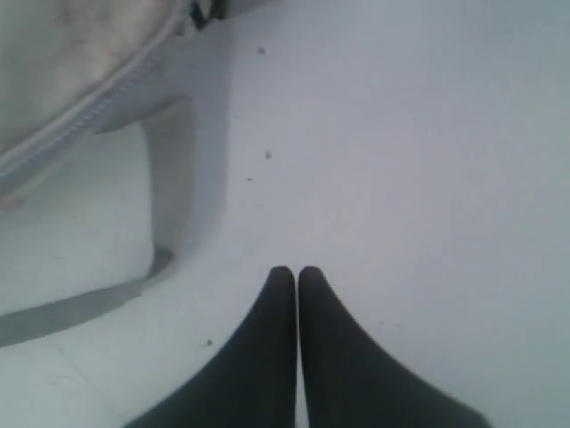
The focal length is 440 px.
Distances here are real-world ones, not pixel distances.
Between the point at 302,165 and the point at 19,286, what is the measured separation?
185 mm

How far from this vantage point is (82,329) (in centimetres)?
26.9

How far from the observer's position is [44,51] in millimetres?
152

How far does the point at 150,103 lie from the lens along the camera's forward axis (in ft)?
0.79

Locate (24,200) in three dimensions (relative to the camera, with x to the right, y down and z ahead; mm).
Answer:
(-150, 3, 256)

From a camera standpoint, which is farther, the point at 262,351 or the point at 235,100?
the point at 235,100

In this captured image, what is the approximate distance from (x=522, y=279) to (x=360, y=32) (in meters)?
0.16

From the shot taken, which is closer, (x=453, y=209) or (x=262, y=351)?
(x=262, y=351)

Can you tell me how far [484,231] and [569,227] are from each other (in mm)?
45

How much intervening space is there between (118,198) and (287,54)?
0.12 m

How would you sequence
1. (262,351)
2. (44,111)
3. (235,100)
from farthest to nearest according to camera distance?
(235,100) > (44,111) > (262,351)

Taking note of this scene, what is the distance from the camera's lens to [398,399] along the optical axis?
2.43 inches

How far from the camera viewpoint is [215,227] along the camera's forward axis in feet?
0.83

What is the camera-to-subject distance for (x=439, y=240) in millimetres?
249

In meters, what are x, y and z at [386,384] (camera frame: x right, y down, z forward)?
(0.015, 0.028, 0.066)

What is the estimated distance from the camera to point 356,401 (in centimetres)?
6.1

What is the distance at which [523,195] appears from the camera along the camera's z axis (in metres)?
0.24

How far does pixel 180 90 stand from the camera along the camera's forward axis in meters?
0.24

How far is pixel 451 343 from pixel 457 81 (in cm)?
14.9

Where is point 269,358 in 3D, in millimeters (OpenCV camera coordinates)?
(-3, 28, 76)

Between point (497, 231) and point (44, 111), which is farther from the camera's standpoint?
point (497, 231)

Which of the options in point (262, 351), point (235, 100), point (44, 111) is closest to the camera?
point (262, 351)

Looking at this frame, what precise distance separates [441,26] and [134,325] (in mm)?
242
